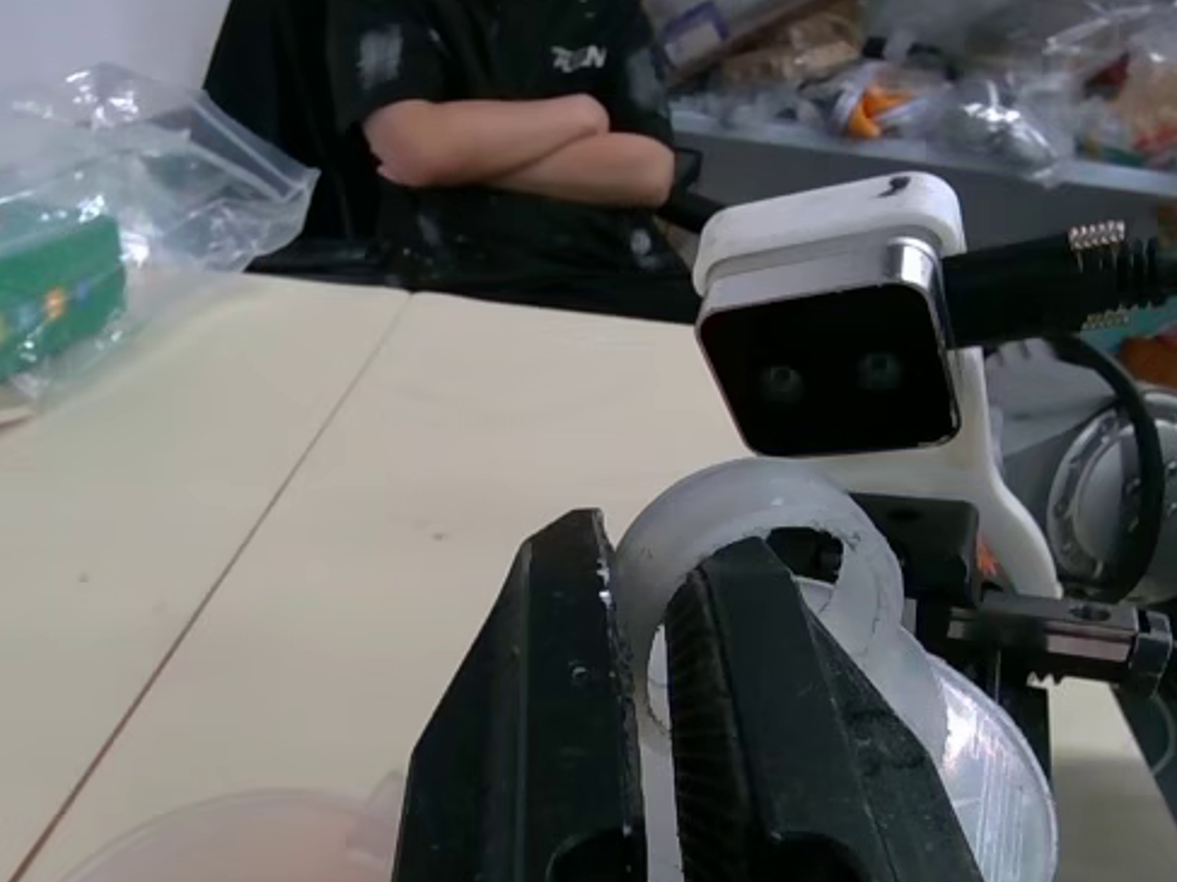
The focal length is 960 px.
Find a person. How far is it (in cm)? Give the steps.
Position in the image: (494, 83)
Endpoints: (366, 134), (662, 89)
Apparent span = sqrt((662 - 366)^2 + (134 - 89)^2) = 299 px
Real span ≈ 32.9 cm
Depth = focal length * real span / apparent span = 960 * 32.9 / 299 = 105.6 cm
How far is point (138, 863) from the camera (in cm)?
19.9
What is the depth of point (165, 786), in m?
0.319
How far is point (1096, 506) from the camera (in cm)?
24.8
